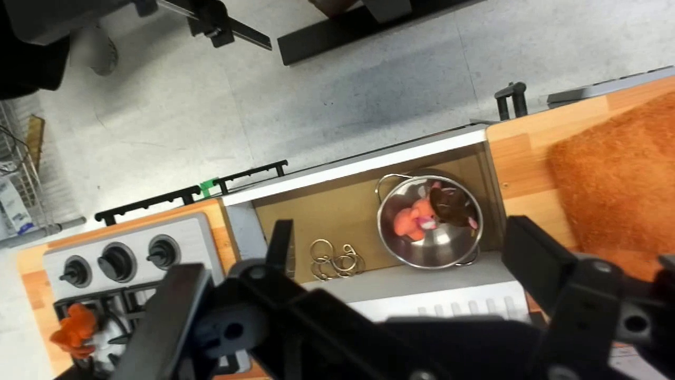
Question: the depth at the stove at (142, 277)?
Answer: 20.6 in.

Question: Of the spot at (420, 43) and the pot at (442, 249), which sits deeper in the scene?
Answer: The spot at (420, 43).

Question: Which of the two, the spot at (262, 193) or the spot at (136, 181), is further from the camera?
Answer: The spot at (136, 181).

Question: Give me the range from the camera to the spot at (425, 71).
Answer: 36.8 in.

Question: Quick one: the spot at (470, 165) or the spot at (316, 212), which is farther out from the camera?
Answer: The spot at (316, 212).

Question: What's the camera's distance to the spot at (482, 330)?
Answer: 3.6 in.

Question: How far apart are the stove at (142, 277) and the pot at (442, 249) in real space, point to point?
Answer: 15.7 in.

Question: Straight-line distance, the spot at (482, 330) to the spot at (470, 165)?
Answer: 16.3 in.

